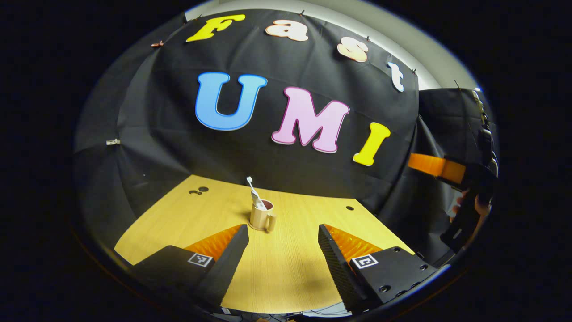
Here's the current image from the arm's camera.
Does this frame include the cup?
Yep
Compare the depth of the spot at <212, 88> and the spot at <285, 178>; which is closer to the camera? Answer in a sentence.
Of the spot at <285, 178> and the spot at <212, 88>, the one nearer the lens is the spot at <212, 88>.
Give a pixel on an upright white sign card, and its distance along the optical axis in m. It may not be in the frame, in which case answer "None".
None
